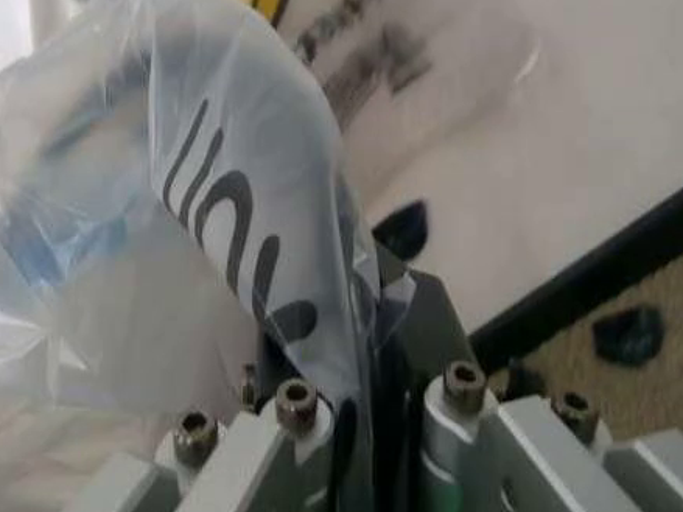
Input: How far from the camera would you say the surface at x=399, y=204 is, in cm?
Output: 47 cm
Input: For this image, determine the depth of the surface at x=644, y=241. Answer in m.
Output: 0.48 m
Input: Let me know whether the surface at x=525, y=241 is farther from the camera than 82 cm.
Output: no
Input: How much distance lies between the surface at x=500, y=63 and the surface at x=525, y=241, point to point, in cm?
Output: 15 cm
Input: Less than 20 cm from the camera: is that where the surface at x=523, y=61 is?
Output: no
